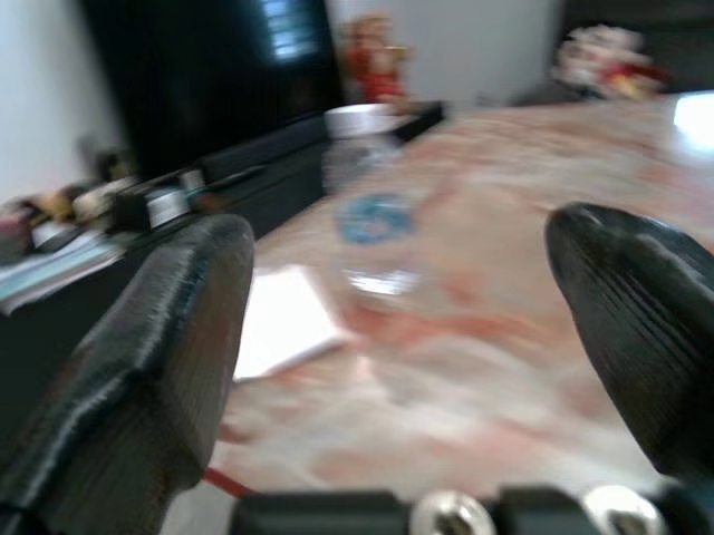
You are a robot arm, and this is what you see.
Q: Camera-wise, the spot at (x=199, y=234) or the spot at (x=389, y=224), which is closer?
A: the spot at (x=199, y=234)
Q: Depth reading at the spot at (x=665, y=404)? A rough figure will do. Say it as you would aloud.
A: seven centimetres
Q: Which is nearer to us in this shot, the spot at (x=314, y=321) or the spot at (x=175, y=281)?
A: the spot at (x=175, y=281)
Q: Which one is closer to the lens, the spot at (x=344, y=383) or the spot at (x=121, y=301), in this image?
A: the spot at (x=121, y=301)
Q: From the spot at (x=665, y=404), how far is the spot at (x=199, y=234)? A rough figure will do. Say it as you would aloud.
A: eight centimetres
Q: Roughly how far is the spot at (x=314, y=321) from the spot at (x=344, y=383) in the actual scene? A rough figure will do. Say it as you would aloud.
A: five centimetres
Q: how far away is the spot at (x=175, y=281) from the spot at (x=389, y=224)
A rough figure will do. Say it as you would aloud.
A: twenty-five centimetres
